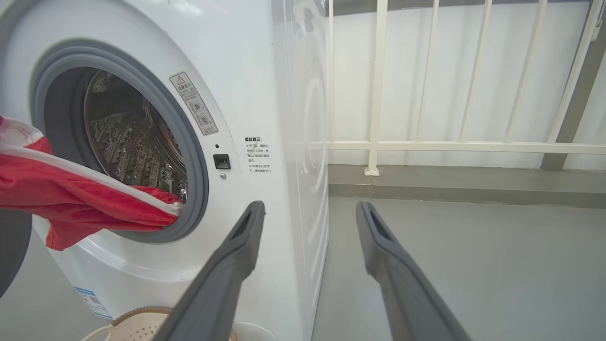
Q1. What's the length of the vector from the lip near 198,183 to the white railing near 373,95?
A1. 83.6 cm

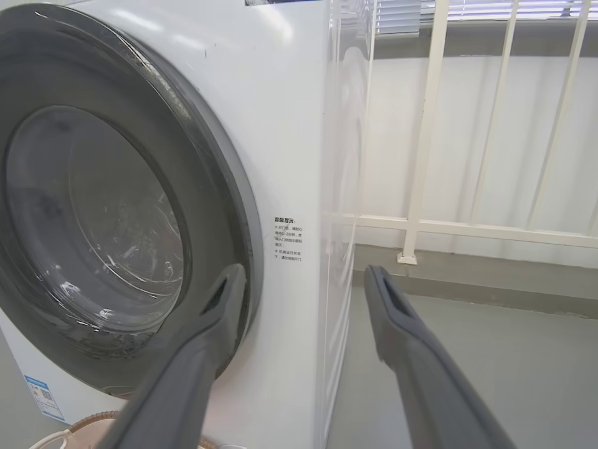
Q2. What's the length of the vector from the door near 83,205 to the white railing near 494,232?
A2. 115.0 cm

